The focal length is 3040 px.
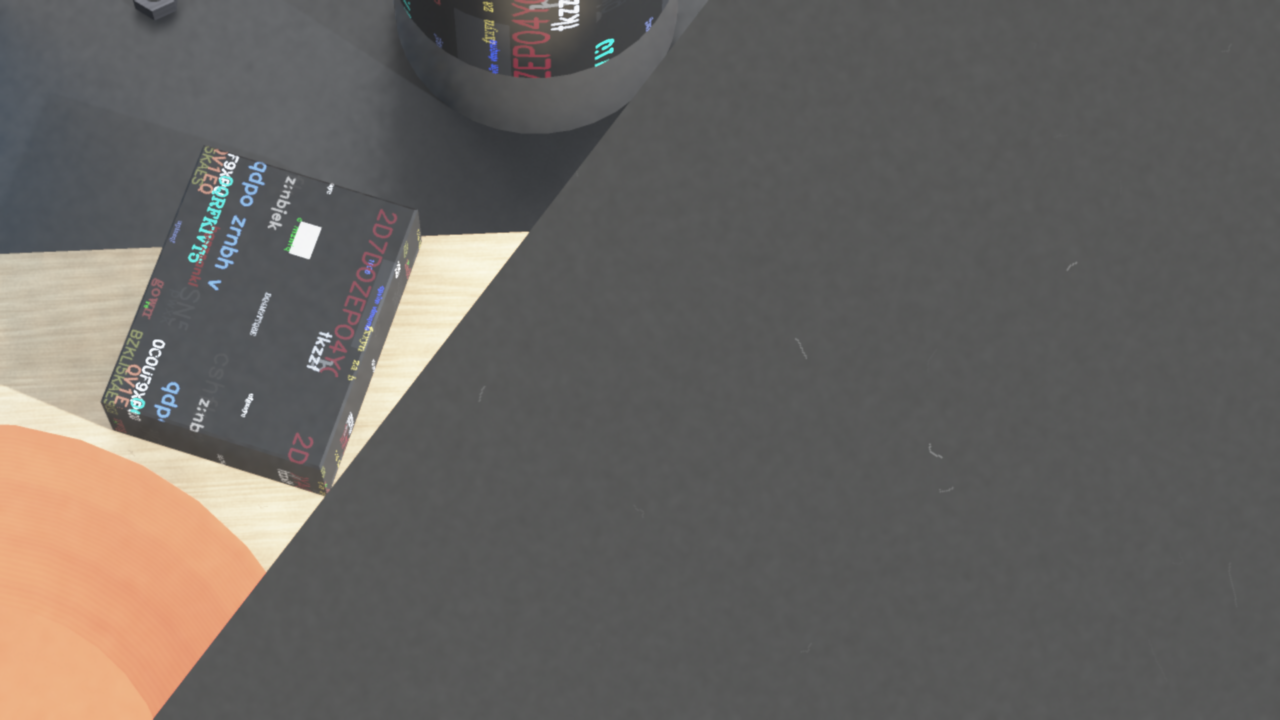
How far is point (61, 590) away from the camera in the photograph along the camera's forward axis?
2.859 ft

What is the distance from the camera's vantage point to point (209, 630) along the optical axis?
0.861 meters

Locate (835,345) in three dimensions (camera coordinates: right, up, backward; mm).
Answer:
(24, 2, -371)

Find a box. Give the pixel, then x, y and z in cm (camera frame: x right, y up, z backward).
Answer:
[263,320], at (-10.9, 1.1, -87.9)

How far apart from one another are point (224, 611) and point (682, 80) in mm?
503

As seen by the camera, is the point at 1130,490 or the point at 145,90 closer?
the point at 1130,490

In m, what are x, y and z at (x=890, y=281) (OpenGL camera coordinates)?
(0.031, 0.010, -0.375)

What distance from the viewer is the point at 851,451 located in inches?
14.44

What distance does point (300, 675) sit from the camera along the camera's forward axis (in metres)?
0.356

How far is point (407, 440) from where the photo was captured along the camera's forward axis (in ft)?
1.201

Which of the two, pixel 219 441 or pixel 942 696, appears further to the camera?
pixel 219 441

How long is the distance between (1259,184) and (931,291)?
0.044 m

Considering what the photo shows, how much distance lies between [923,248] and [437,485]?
0.067 meters

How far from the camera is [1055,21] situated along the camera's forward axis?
1.270 ft

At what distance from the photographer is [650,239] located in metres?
0.376

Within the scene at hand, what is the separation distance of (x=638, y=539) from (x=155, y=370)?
1.738ft

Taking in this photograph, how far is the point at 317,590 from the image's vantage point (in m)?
0.360
